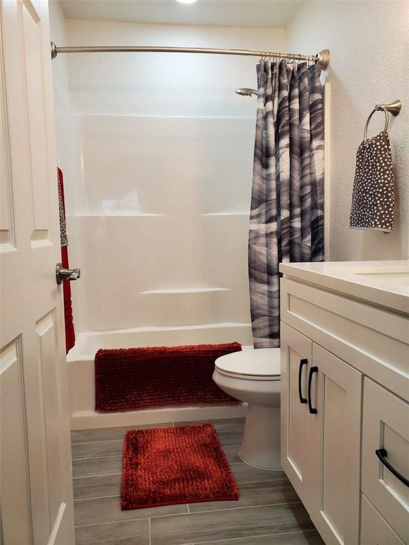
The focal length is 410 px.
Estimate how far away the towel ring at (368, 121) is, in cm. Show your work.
Edge pixels: (382, 105), (363, 139)
Real span ≈ 14.8 cm
Span in the image = √((382 - 363)² + (139 - 105)²) = 39 px
Depth = focal length × real span / span in the image = 410 × 14.8 / 39 = 155.6 cm
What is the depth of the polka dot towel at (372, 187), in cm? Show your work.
Edge pixels: (382, 131), (372, 229)
Real span ≈ 36.7 cm
Span in the image = √((382 - 372)² + (229 - 131)²) = 99 px
Depth = focal length × real span / span in the image = 410 × 36.7 / 99 = 152.0 cm
